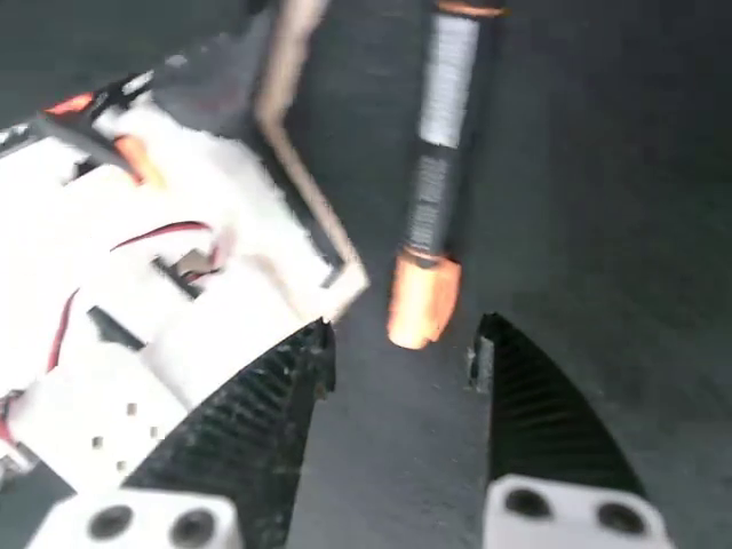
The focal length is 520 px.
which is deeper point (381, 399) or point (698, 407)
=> point (381, 399)
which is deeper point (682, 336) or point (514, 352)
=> point (682, 336)
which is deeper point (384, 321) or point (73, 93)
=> point (384, 321)
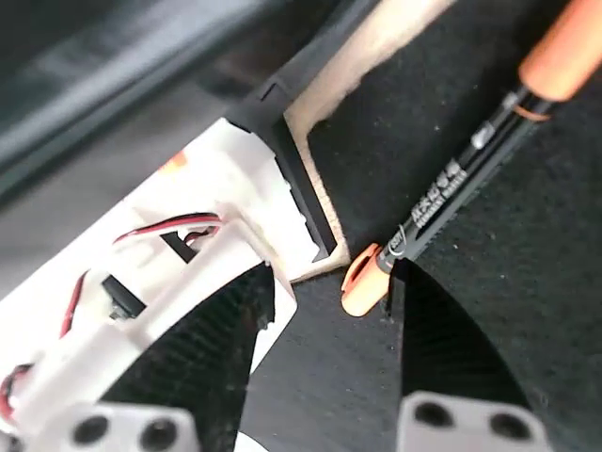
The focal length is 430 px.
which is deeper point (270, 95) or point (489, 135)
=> point (270, 95)
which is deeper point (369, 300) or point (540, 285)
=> point (369, 300)
